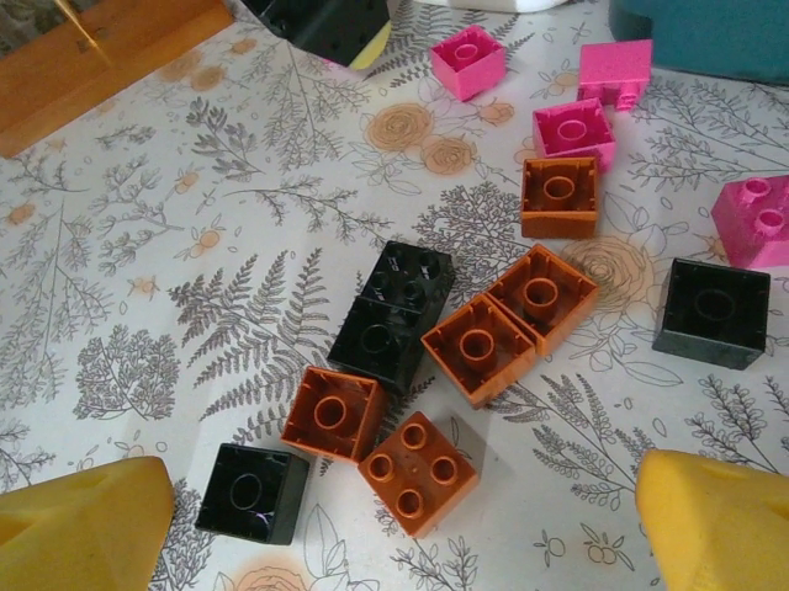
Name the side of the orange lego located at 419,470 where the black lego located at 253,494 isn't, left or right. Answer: right
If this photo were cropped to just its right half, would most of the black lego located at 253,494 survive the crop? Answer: no
